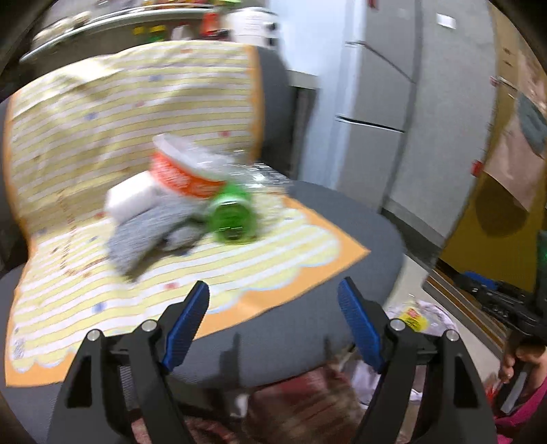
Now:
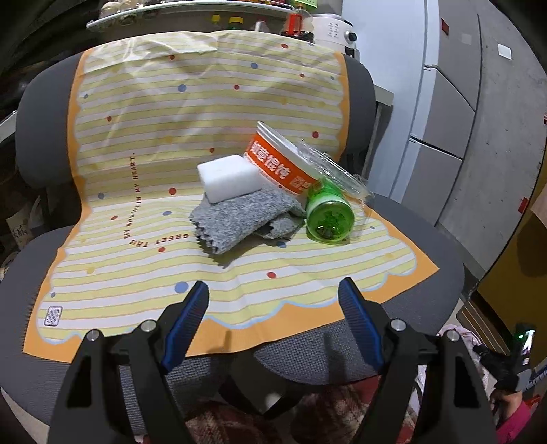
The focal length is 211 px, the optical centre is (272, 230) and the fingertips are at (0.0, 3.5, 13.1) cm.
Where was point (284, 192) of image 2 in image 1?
[183, 201]
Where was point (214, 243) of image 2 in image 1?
[120, 263]
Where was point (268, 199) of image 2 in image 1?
[165, 212]
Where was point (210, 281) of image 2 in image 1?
[119, 299]
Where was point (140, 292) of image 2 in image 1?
[72, 316]
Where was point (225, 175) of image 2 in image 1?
[127, 196]
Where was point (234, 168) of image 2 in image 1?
[135, 188]
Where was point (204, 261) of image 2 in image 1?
[116, 281]
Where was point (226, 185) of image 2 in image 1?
[128, 205]
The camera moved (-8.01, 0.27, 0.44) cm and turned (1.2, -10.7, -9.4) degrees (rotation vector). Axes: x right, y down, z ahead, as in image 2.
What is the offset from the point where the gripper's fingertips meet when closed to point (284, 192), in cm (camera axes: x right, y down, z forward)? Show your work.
Match in image 1: (183, 201)
Lens distortion: too large to triangulate
Depth by eye ≈ 28.8 cm
Right of the camera = (x - centre x) · depth / focal length = (284 - 272) · 28.8 / 211 = 1.6 cm
Down from the camera = (y - centre y) · depth / focal length = (192 - 230) · 28.8 / 211 = -5.2 cm
Offset = (right, down, depth) - fingertips = (1.6, -5.2, 28.8) - (0.0, 3.5, 13.1) = (1.6, -8.7, 15.7) cm
Between the fingers? no
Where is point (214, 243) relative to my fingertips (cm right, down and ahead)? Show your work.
Match in image 1: (120, 263)
Lens distortion: too large to triangulate
Depth by eye ≈ 21.7 cm
Right of the camera = (x - centre x) · depth / focal length = (214 - 272) · 21.7 / 211 = -6.0 cm
Down from the camera = (y - centre y) · depth / focal length = (243 - 230) · 21.7 / 211 = 1.3 cm
Offset = (right, down, depth) - fingertips = (-6.0, 1.3, 21.7) - (0.0, 3.5, 13.1) = (-6.0, -2.2, 8.6) cm
Between the fingers? no
